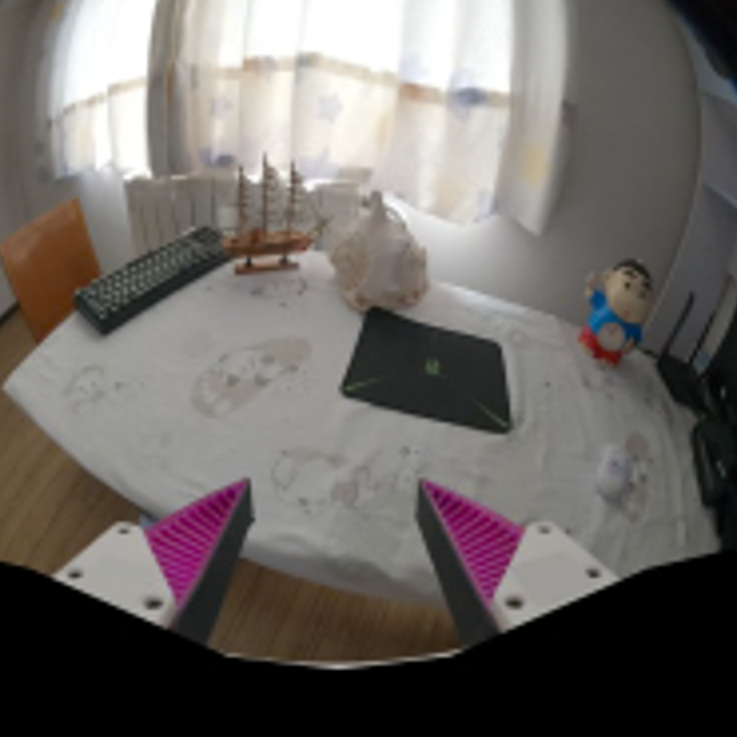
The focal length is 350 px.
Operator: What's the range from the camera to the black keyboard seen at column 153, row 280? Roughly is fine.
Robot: 53 centimetres
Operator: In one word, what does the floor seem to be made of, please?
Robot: Wood
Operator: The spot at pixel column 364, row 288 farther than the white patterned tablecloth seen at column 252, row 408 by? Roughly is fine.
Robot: 17 centimetres
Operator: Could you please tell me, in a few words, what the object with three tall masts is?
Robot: A model sailing ship.
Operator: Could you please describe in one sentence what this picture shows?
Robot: A two-fingered gripper faces a cloth-covered table by a curtained window, with several items on the table, including a keyboard, a model ship, a large shell-like object, a flat black object and a cartoon-like figure.
